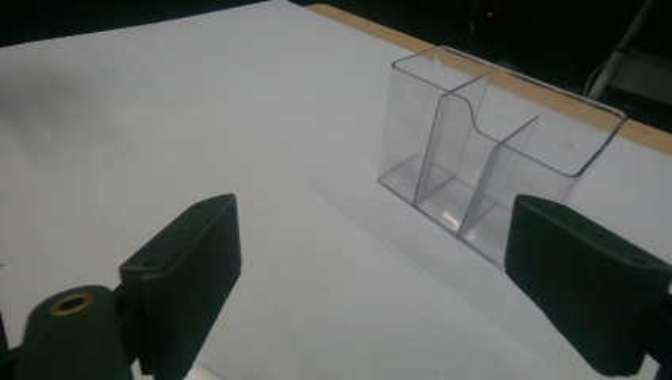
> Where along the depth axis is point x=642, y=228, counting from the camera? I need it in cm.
27.5 centimetres
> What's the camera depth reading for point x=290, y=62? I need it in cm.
47.1 centimetres
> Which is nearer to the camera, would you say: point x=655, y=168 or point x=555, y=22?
point x=655, y=168
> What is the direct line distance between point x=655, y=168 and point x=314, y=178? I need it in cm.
33.1 centimetres
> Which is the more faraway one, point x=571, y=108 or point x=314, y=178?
point x=314, y=178
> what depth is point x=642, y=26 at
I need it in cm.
127.2 centimetres
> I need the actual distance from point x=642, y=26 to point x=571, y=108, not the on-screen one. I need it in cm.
155.2 centimetres
